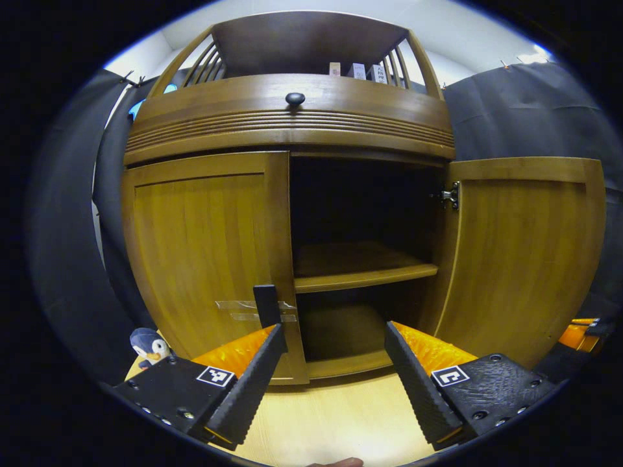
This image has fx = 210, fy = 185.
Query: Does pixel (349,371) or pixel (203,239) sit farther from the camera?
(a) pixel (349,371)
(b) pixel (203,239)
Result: a
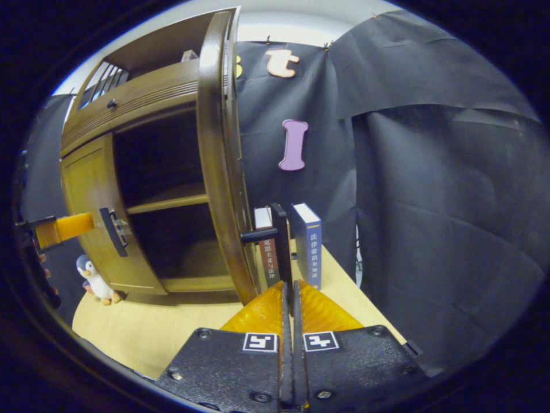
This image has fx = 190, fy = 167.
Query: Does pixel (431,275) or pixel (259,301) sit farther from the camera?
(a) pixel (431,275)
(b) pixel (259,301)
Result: a
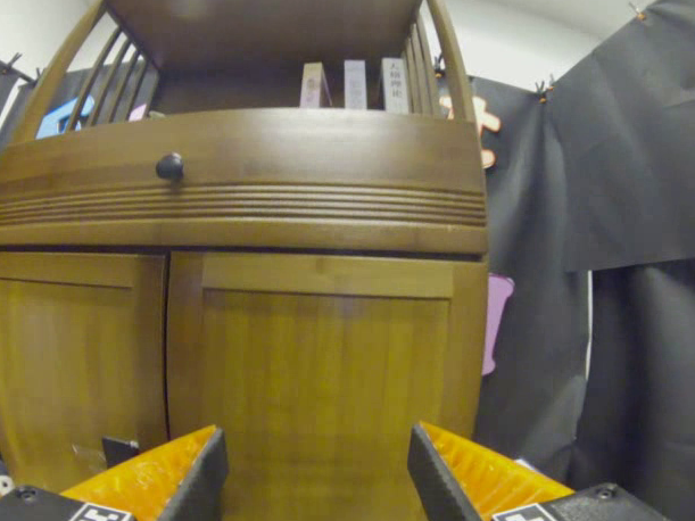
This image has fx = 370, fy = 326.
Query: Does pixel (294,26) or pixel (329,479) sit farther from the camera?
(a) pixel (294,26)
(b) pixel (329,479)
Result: a
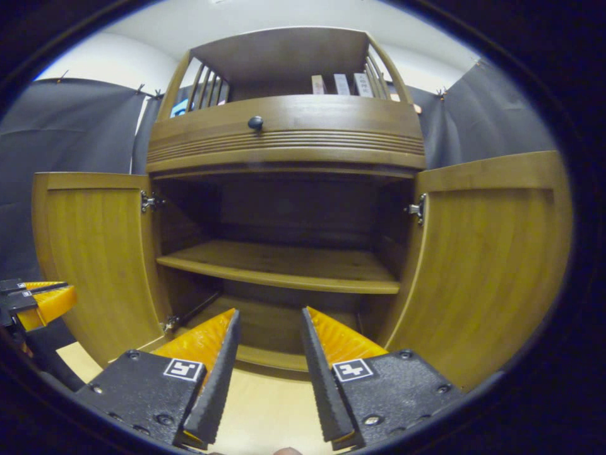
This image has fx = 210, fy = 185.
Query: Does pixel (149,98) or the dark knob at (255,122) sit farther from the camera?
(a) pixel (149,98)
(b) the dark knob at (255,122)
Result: a
